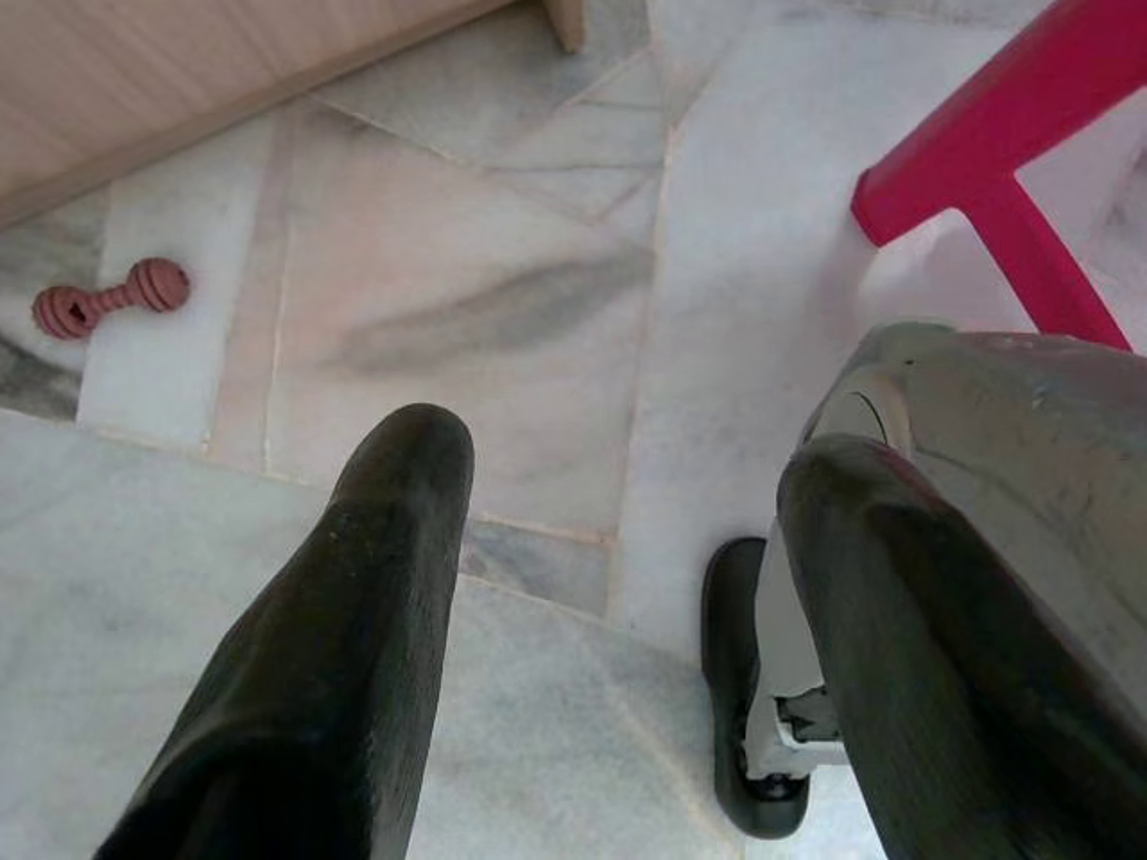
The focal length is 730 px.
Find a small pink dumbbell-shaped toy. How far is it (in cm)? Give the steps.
Location: (110, 298)
Edges: (36, 322), (187, 277)
Size in pixels = √((187 - 36)² + (322 - 277)²) = 158 px
True size ≈ 11.8 cm
Depth = focal length × true size / size in pixels = 730 × 11.8 / 158 = 54.5 cm
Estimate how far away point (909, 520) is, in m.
0.073
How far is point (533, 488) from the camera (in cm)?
54.7
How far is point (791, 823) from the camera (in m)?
0.492
